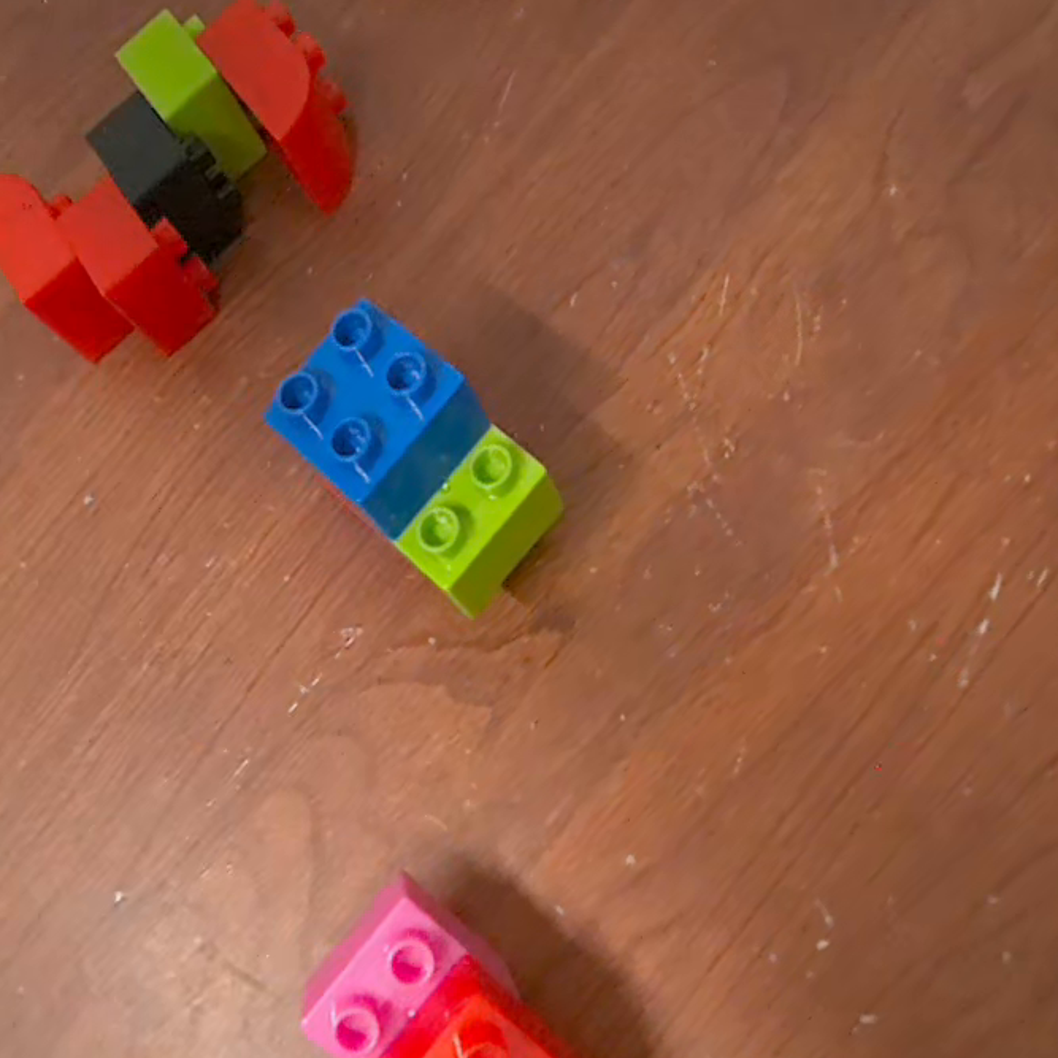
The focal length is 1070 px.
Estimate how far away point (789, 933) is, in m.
0.217
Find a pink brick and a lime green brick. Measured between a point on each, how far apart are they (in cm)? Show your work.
Pink brick: at (405, 949), depth ≈ 20.8 cm
Lime green brick: at (479, 525), depth ≈ 21.8 cm
Gap in the image plane ≈ 7.9 cm
Depth gap = 21.8 - 20.8 = 1.0 cm
Distance = √(gap in the image plane² + depth gap²) = √(7.9² + 1.0²) = 8.0 cm
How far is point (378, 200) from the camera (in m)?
0.292
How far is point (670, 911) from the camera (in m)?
0.224
